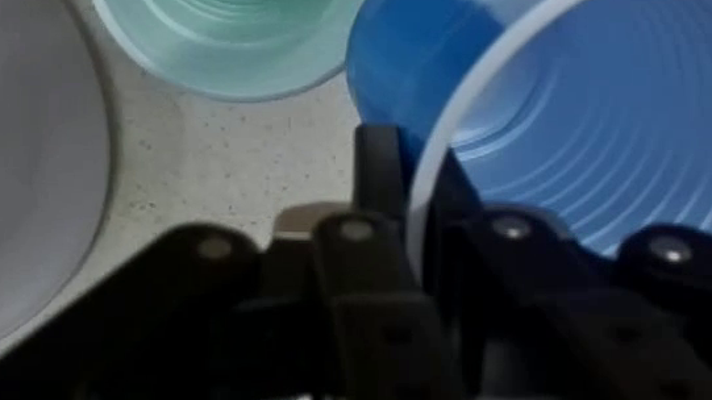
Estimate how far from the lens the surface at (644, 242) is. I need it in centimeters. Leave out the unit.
13.1
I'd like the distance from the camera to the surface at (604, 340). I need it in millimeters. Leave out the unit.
103
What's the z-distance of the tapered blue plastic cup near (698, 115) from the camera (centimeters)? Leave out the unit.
22.8
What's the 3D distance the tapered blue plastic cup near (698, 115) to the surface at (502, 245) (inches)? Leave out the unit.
4.6
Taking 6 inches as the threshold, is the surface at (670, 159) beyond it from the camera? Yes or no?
Yes
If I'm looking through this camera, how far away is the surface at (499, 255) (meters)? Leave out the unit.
0.128
